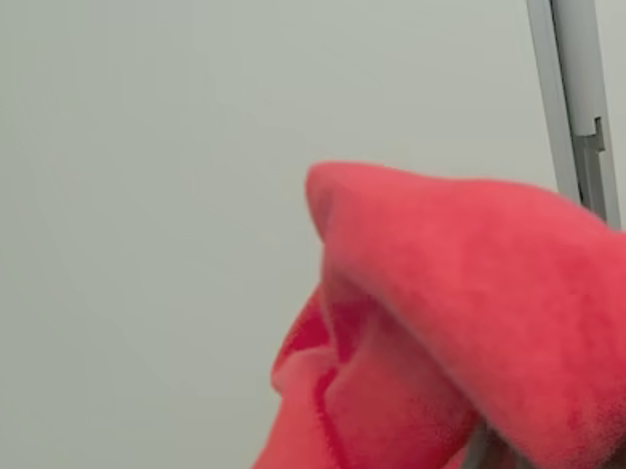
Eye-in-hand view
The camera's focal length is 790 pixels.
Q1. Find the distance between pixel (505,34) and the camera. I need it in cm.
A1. 71.0cm

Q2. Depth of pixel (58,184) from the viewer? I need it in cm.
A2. 60.8cm

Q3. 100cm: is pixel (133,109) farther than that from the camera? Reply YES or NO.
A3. NO

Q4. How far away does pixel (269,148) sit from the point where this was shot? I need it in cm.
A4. 65.3cm

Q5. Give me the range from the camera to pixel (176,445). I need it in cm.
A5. 65.9cm

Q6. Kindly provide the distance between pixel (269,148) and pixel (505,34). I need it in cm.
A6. 23.5cm

